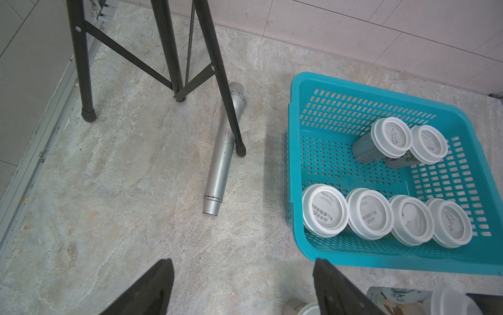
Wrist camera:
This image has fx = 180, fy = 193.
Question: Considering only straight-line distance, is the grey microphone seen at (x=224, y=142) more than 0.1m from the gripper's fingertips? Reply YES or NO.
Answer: YES

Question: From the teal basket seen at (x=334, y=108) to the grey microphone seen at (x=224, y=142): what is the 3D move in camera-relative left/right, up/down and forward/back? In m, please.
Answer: Left 0.201m, down 0.062m and back 0.026m

